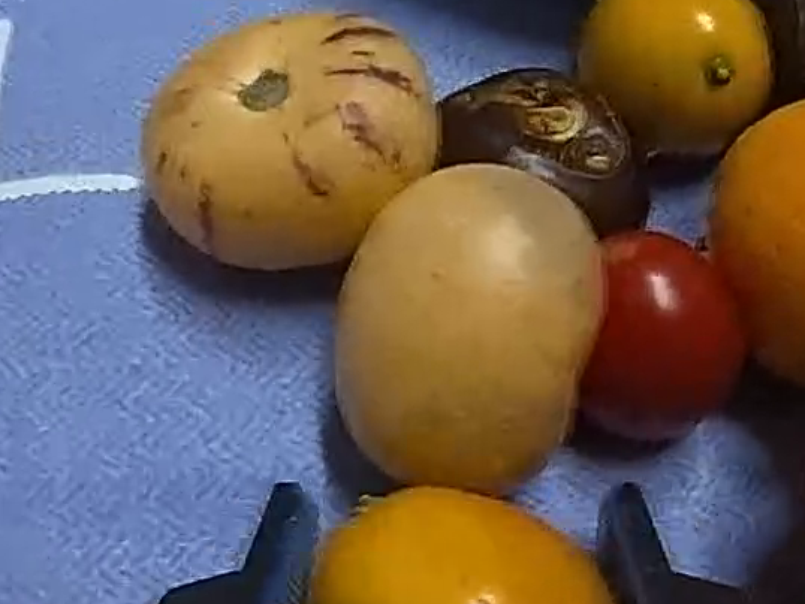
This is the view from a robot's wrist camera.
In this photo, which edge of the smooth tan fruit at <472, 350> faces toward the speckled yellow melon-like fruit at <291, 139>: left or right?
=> Left
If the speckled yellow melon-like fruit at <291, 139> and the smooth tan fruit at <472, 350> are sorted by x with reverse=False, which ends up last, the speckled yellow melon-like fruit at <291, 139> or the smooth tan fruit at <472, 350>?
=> The smooth tan fruit
